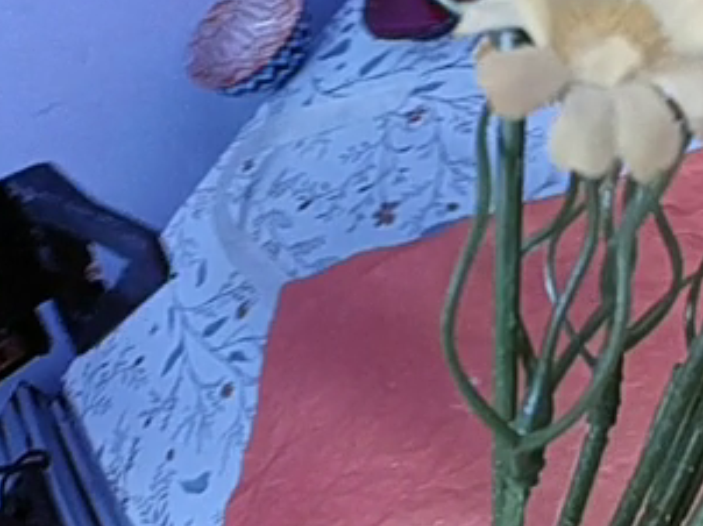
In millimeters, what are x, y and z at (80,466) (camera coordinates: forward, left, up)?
(542, 199, -146)

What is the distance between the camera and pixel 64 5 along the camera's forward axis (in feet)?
1.974

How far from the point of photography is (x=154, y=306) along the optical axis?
582 millimetres

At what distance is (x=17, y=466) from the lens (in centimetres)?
57.4

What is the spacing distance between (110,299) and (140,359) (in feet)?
1.058

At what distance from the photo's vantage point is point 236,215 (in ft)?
1.878

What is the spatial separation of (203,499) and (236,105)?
0.382 meters

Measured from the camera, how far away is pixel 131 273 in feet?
0.776

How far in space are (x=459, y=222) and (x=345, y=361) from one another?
94mm

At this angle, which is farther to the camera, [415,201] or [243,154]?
[243,154]

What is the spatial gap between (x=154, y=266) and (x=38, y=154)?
46.3 cm

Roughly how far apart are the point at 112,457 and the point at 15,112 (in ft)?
0.954

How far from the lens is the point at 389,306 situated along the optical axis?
1.346ft

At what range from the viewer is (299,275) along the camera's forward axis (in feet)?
1.587

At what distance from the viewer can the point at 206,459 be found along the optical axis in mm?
451

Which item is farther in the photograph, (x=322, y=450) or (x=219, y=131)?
(x=219, y=131)

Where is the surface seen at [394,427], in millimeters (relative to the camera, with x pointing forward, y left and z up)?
(368, -19, -77)

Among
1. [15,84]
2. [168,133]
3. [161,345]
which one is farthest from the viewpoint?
[168,133]

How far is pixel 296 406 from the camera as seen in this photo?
1.379 feet

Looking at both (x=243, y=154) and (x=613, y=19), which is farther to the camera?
(x=243, y=154)

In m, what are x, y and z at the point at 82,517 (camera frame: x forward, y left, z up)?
(0.509, 0.189, -0.174)

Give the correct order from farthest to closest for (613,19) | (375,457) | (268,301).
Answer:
(268,301)
(375,457)
(613,19)

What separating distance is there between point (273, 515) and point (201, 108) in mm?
417
